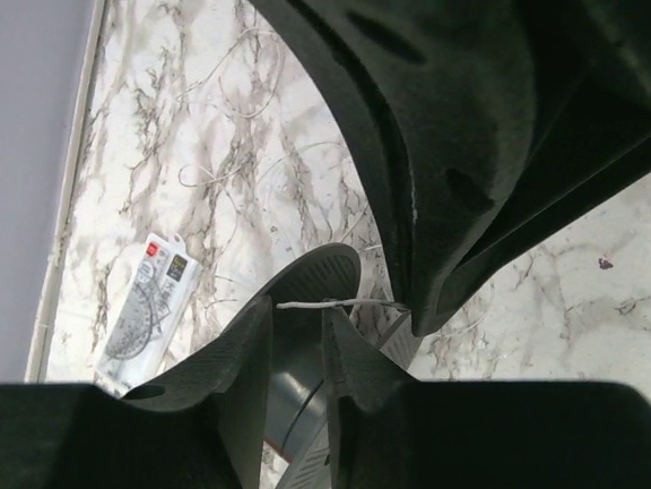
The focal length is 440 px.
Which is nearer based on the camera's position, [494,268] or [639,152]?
[639,152]

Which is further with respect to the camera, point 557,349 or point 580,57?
point 557,349

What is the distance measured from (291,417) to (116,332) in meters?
0.32

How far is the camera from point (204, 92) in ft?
1.58

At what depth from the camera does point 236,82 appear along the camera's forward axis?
46.7 cm

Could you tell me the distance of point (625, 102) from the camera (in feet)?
0.26

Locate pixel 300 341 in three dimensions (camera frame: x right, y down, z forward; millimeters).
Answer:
(-16, 61, 280)

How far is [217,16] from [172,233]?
244mm

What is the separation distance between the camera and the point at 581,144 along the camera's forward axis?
0.09 m

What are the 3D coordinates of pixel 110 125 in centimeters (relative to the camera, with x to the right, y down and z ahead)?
(-26.2, -14.5, 53.3)

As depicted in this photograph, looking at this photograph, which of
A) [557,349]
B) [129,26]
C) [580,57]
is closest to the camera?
[580,57]

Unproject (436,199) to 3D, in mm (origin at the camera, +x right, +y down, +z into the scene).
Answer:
(19, -7, 74)

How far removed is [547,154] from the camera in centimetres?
9.0

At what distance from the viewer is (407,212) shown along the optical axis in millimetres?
94

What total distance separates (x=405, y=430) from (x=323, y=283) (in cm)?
25.7

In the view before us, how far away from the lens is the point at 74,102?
0.56m

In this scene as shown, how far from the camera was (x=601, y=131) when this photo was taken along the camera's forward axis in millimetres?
84

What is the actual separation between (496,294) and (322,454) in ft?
0.65

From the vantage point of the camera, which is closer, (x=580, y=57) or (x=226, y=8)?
(x=580, y=57)

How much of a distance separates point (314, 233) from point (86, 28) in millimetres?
435

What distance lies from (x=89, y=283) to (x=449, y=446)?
56.9cm

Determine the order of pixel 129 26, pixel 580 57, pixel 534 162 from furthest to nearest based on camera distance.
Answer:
pixel 129 26 → pixel 534 162 → pixel 580 57

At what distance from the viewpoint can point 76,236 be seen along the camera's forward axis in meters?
0.54
